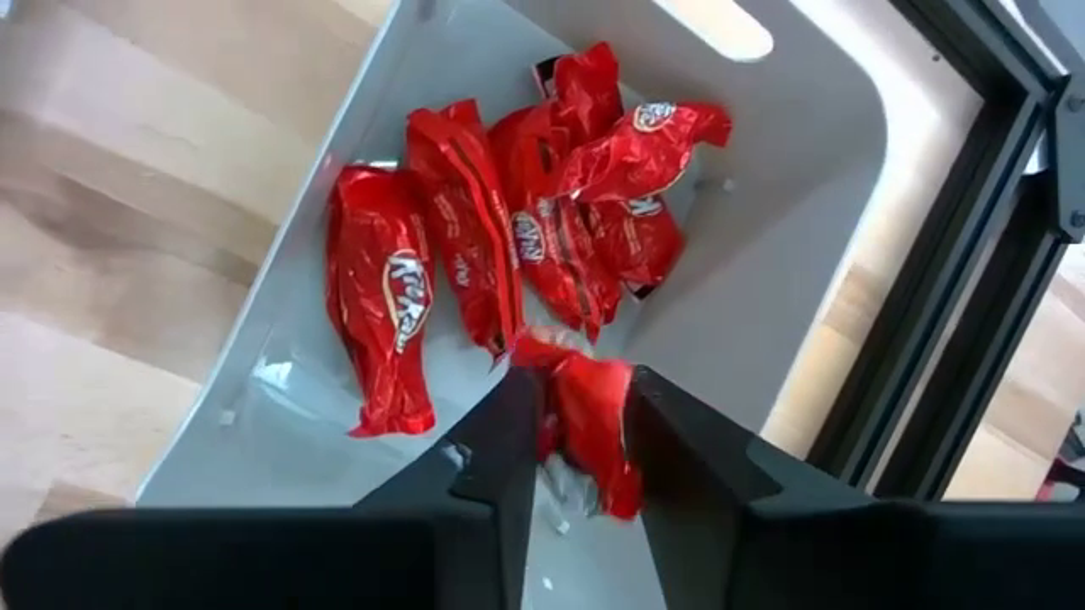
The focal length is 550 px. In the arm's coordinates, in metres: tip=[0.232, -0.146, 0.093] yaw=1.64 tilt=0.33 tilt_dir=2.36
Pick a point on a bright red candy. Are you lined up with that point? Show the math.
Bright red candy: at (590, 421)
Going straight down, the gripper lands at: (595, 395)
Error right in the picture: about -0.004 m
Error up in the picture: about -0.002 m
Picture right, in the arm's axes = (cos(yaw), sin(yaw)) = (cos(1.64), sin(1.64)) = (-0.069, 0.998)
Picture up, in the arm's axes = (-sin(yaw), cos(yaw)) = (-0.998, -0.069)
Move = error right * picture right + error up * picture up = -0.004 * (-0.069, 0.998) + (-0.002) * (-0.998, -0.069) = (0.002, -0.004) m
Goal = tip + move = (0.232, -0.146) + (0.002, -0.004) = (0.234, -0.150) m
Length of the move = sqrt(0.002^2 + (-0.004)^2) = 0.004 m
Lined up (within 0.02 m)? 0.004 < 0.02, so yes
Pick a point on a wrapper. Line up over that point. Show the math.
Wrapper: at (597, 461)
Going straight down, the gripper lands at: (595, 395)
Error right in the picture: about -0.005 m
Error up in the picture: about -0.008 m
Picture right, in the arm's axes = (cos(yaw), sin(yaw)) = (cos(1.64), sin(1.64)) = (-0.069, 0.998)
Picture up, in the arm's axes = (-sin(yaw), cos(yaw)) = (-0.998, -0.069)
Move = error right * picture right + error up * picture up = -0.005 * (-0.069, 0.998) + (-0.008) * (-0.998, -0.069) = (0.008, -0.004) m
Goal = tip + move = (0.232, -0.146) + (0.008, -0.004) = (0.240, -0.150) m
Length of the move = sqrt(0.008^2 + (-0.004)^2) = 0.009 m
Lined up already (within 0.02 m)? 0.009 < 0.02, so yes
